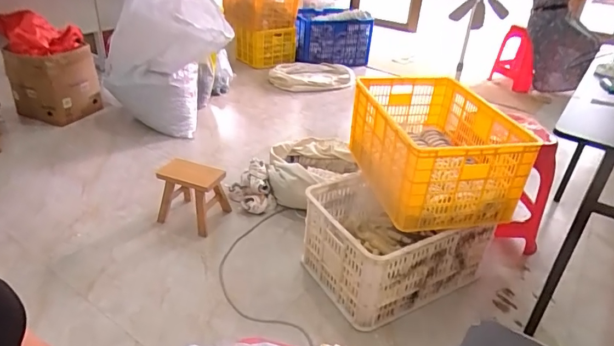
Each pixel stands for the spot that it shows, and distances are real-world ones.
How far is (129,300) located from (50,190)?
2.799 feet

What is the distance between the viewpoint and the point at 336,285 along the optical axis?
1.490m

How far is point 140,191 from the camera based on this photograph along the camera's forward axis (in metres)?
2.082

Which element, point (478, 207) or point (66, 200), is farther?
point (66, 200)

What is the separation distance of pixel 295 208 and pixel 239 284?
0.506m

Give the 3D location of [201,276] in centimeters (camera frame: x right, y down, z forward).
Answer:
(-39.0, 38.3, 161.1)

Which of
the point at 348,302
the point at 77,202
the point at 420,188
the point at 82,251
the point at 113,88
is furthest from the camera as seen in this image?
the point at 113,88

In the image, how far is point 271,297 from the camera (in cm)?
153.7

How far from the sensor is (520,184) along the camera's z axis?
4.551 ft

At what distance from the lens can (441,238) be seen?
1.389 m

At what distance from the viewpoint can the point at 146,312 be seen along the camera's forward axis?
1455 mm

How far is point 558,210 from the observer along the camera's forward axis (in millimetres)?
2181

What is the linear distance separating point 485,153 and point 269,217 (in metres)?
0.984

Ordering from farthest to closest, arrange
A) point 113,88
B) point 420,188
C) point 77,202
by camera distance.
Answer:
1. point 113,88
2. point 77,202
3. point 420,188

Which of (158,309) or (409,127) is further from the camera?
(409,127)

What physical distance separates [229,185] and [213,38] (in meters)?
0.937

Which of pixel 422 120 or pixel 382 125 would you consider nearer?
pixel 382 125

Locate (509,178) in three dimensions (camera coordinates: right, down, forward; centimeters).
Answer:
(63.4, 1.6, 136.5)

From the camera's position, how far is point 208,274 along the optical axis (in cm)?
160.6

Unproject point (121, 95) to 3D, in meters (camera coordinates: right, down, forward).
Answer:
(-1.137, -0.476, 2.666)

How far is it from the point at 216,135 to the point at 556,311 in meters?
1.959

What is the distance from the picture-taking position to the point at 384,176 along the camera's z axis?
5.223ft

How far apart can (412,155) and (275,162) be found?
34.44 inches
